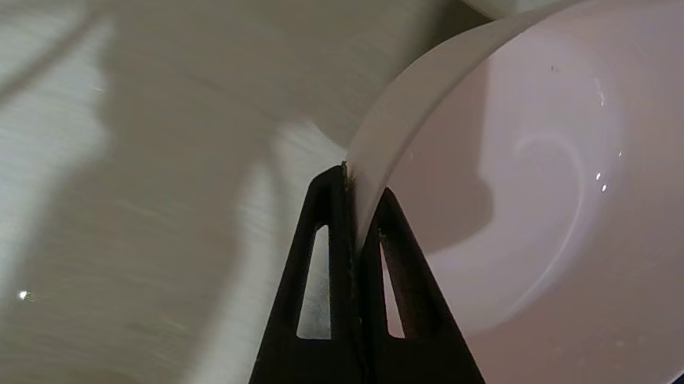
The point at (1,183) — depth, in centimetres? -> 21.4 centimetres
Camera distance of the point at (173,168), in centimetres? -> 24.6 centimetres
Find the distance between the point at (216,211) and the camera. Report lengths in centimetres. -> 26.0 centimetres
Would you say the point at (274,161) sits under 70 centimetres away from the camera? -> yep
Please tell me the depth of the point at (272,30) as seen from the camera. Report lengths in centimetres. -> 25.9 centimetres
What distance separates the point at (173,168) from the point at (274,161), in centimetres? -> 5.3 centimetres
